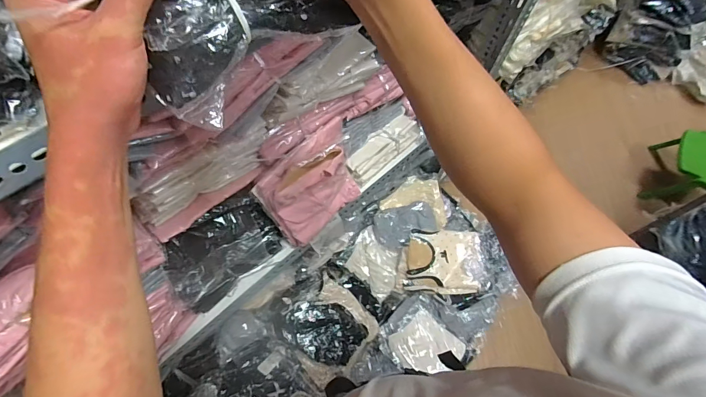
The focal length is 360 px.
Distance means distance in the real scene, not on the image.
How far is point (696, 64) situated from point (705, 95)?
270mm

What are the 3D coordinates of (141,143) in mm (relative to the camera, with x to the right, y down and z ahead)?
(-279, -73, 482)

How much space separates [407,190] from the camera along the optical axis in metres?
1.335

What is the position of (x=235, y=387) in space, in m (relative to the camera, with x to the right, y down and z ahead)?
(-0.344, 0.553, 1.068)

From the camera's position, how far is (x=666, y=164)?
5.569 ft

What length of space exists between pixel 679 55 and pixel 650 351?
2.428 metres

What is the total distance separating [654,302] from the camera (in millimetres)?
235

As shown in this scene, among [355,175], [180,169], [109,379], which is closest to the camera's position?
[109,379]

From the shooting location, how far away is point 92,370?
0.809 feet

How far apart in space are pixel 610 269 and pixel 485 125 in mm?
140

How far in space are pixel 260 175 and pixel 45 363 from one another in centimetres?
49.9

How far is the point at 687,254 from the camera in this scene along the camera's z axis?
1149 mm

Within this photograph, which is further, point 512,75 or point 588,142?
point 588,142

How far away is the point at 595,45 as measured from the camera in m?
2.067

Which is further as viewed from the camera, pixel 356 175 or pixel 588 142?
pixel 588 142

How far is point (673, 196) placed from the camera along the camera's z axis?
1605 millimetres

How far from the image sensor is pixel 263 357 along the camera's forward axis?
3.751 ft

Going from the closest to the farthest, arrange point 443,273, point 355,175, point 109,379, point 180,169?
point 109,379, point 180,169, point 355,175, point 443,273

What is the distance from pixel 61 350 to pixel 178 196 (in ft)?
1.221

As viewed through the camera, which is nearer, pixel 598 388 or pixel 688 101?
pixel 598 388

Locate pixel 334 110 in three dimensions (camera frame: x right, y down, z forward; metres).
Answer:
(-0.038, -0.182, 0.750)

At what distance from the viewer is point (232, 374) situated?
108.6cm

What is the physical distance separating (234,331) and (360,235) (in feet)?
1.743
